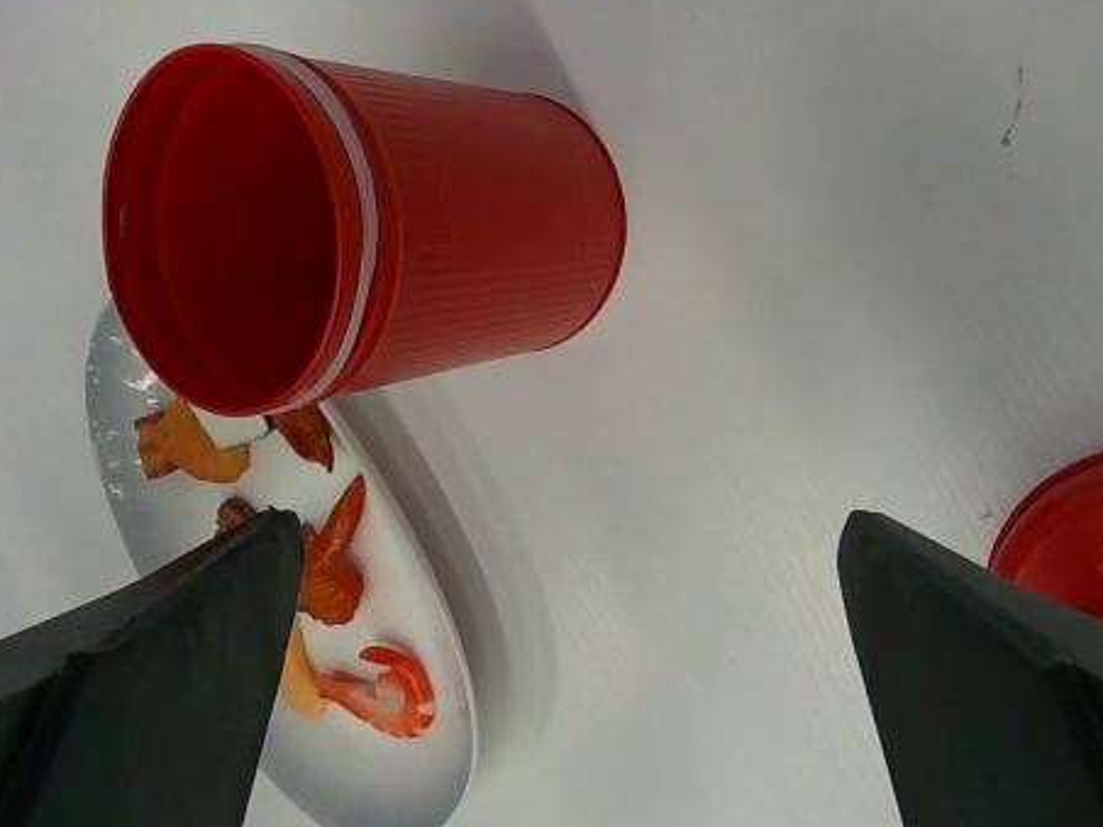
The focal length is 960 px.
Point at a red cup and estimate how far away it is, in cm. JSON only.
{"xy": [245, 179], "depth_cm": 32.2}
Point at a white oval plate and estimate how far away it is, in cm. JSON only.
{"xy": [377, 789], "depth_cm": 47.5}
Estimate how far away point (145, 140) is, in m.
0.29
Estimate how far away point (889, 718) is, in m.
0.13
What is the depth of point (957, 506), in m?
0.32
